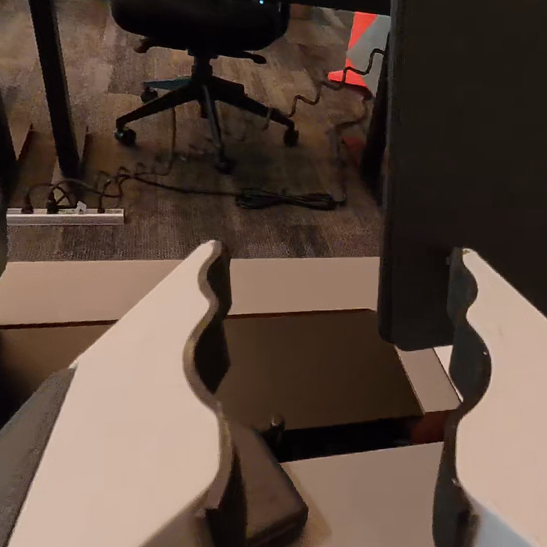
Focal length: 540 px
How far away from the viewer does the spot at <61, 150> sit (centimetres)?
181.0cm

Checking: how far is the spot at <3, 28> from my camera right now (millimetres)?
2920mm

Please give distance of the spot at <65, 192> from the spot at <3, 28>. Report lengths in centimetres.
160.2cm

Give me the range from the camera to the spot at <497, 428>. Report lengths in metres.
0.076m

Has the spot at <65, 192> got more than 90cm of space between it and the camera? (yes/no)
Yes

